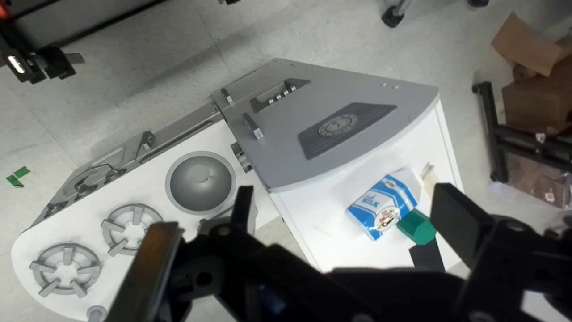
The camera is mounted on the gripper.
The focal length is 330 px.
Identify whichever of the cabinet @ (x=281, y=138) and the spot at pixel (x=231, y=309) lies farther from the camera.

the cabinet @ (x=281, y=138)

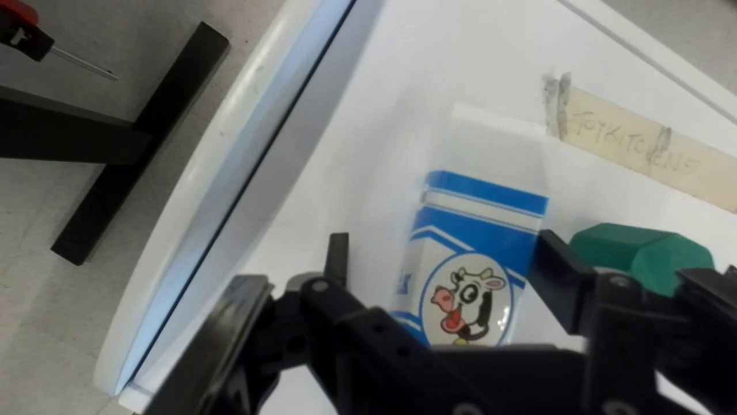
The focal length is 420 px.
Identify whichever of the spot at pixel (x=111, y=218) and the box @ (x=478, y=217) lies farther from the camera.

the spot at pixel (x=111, y=218)

